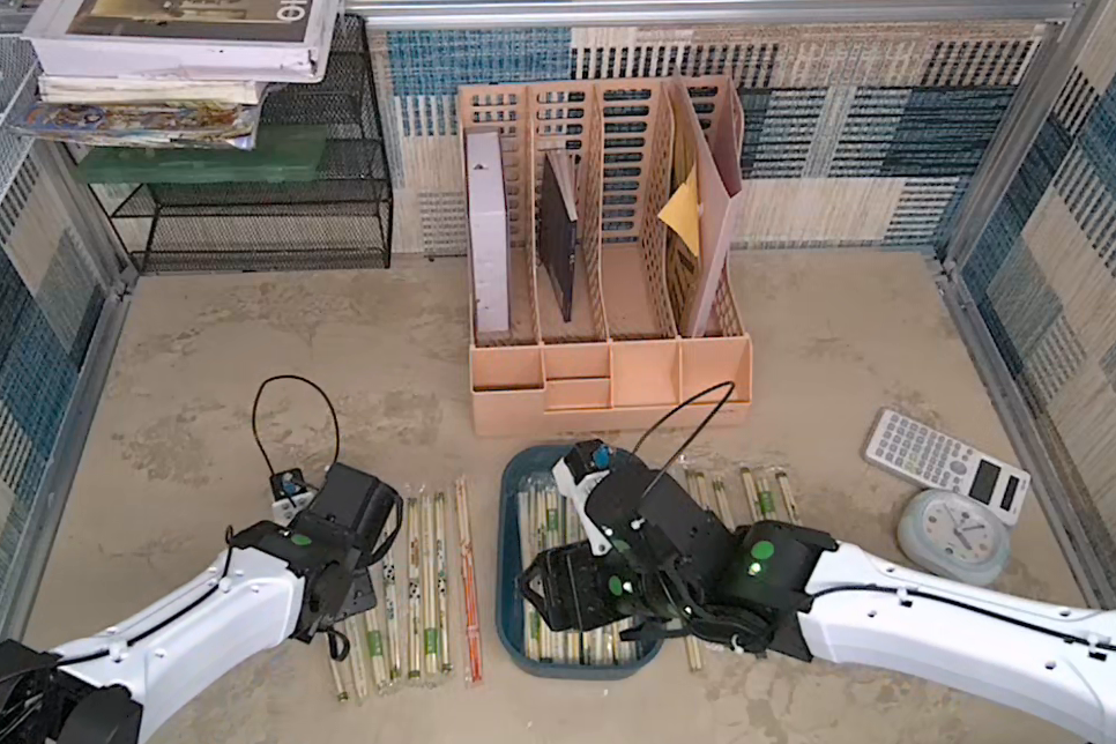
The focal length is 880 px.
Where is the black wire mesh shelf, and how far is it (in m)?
(342, 221), 1.221 m
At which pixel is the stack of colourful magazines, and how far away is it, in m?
(139, 112), 0.842 m
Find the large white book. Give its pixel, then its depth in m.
(206, 15), 0.850 m
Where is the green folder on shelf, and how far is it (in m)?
(268, 162), 0.964 m
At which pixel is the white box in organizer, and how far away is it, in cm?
(485, 158), 104.8 cm
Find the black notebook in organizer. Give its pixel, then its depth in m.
(555, 213), 1.039 m
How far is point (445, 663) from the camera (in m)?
0.871
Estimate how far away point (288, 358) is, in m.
1.147
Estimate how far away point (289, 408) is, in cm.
108.4
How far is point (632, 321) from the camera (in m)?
1.149
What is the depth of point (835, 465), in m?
1.021
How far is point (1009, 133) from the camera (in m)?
1.088
